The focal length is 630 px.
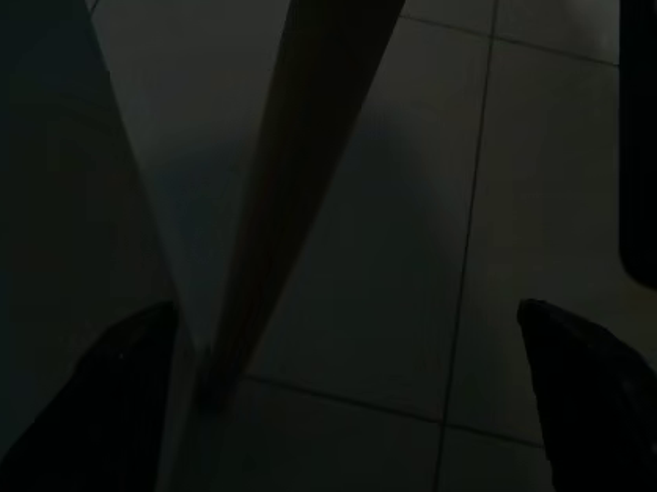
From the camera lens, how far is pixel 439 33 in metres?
0.925

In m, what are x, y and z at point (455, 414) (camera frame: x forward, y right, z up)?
(0.719, 0.144, -0.192)

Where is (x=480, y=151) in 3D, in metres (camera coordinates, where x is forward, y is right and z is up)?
(0.860, 0.205, 0.128)

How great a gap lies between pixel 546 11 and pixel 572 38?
59 millimetres

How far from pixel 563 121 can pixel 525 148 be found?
0.249 feet

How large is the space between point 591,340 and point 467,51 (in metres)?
0.897

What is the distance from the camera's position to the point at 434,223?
0.814 m

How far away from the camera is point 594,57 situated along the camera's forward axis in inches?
36.96

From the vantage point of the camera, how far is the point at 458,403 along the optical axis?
725 millimetres

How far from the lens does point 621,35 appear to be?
3.149 feet

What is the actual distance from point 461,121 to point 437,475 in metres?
0.465

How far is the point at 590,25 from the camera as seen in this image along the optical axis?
962 mm

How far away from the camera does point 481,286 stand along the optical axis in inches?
30.99

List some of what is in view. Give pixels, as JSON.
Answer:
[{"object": "tapered wooden leg", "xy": [311, 121]}]

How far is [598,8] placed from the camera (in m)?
0.976
